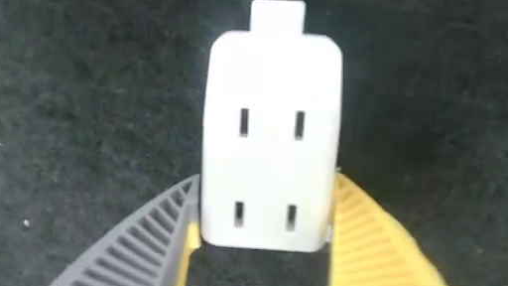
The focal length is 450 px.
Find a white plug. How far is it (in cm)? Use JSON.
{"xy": [274, 75], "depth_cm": 9.6}
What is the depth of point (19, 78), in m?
0.12
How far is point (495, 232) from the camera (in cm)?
11.6
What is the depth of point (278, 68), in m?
0.10
